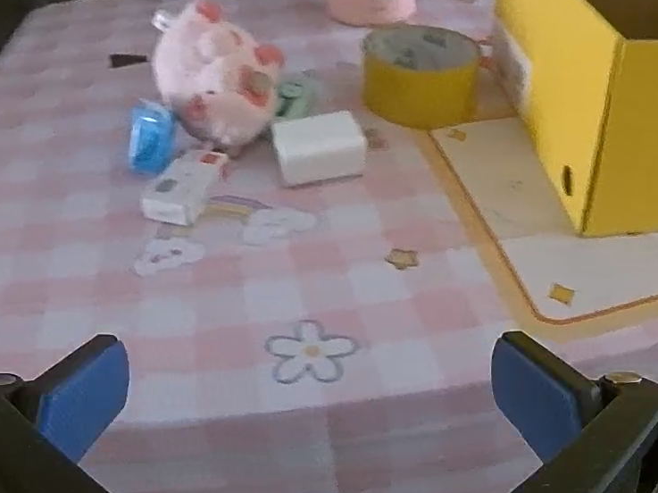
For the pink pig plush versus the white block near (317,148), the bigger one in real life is the pink pig plush.
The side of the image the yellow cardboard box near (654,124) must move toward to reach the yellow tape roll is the left.
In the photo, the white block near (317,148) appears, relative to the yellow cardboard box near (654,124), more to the left.
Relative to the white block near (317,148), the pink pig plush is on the left in the image.
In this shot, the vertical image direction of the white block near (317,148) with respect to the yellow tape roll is down.
